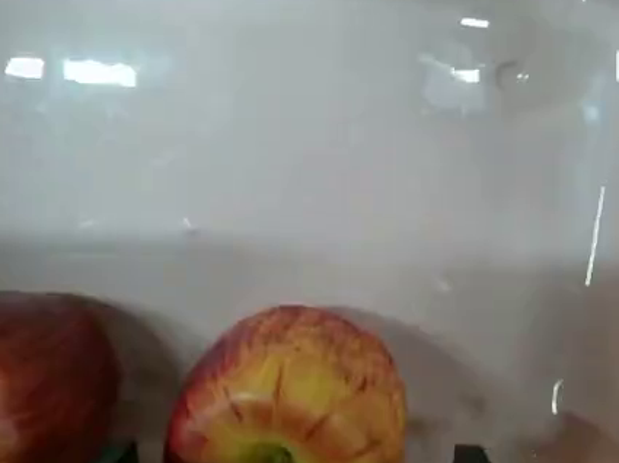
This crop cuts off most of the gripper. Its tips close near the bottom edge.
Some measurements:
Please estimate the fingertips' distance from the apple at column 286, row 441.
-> 0.020 m.
